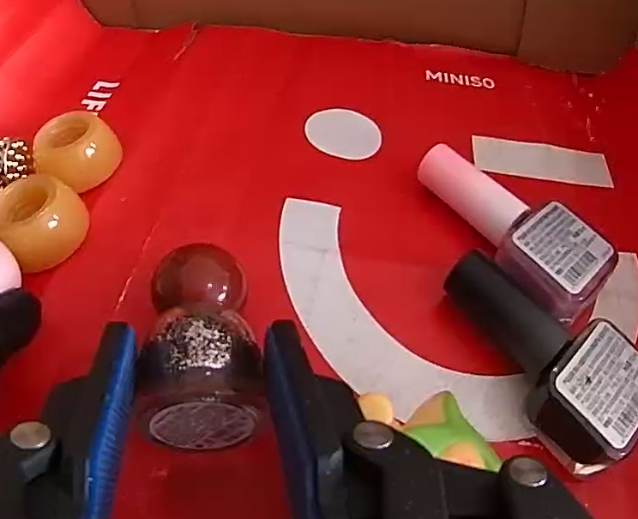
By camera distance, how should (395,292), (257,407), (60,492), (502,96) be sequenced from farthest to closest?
1. (502,96)
2. (395,292)
3. (257,407)
4. (60,492)

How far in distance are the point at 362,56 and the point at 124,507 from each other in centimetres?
22.0

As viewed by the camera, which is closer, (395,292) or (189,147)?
(395,292)

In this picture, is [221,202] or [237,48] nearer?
[221,202]

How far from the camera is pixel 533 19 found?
229mm

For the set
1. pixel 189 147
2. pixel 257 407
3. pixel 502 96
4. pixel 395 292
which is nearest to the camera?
pixel 257 407

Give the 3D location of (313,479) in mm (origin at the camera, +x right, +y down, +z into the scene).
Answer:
(0, 34, 77)

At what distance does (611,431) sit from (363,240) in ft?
0.33

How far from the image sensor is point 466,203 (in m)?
0.18

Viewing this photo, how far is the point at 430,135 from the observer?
0.707 ft

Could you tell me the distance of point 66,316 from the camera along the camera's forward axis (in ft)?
0.50

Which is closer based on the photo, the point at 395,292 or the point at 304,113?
the point at 395,292

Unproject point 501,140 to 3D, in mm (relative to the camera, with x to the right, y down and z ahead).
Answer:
(81, -49, 216)

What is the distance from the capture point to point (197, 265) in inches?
5.33

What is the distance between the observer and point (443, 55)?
0.818ft

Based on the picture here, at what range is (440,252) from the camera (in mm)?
177

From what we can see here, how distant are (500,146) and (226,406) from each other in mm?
164

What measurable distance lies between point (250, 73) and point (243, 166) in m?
0.07

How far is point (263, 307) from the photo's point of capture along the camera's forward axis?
0.16m

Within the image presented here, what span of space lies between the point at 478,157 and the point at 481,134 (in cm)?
1.6

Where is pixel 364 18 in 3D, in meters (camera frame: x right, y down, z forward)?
(0.027, -0.120, 0.248)

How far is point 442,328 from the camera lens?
0.522 ft
